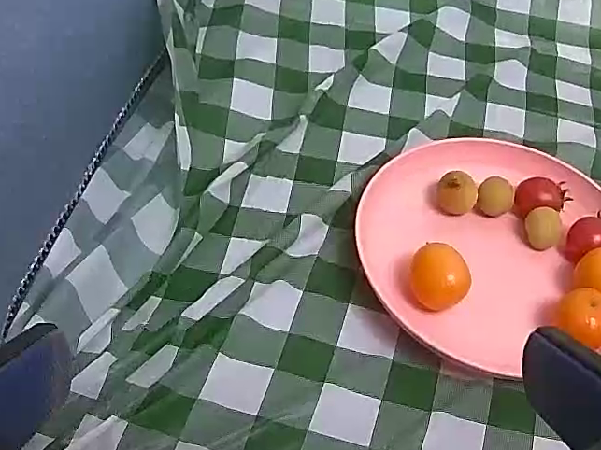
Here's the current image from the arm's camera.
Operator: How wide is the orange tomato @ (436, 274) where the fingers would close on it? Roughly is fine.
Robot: 35 mm.
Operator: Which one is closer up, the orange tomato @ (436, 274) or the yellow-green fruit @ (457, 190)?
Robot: The orange tomato.
